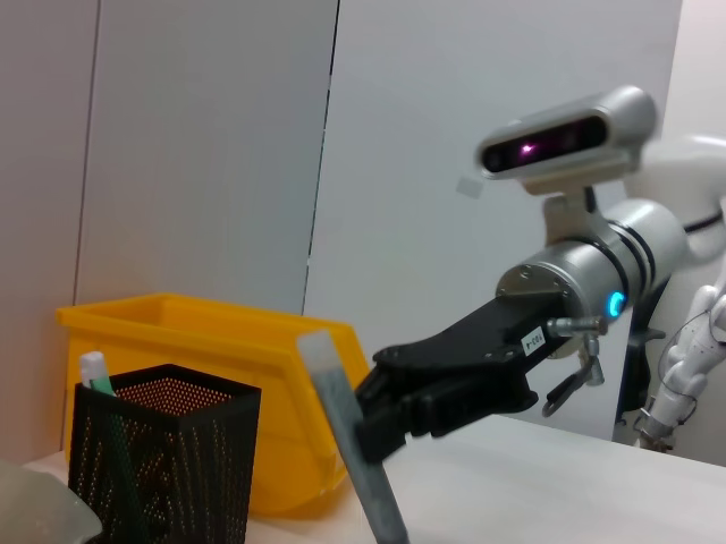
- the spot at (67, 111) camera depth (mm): 507
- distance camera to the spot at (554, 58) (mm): 812
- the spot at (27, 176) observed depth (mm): 483
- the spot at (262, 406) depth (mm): 466
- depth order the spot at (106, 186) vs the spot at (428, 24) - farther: spot at (428, 24)
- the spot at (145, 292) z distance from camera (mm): 616
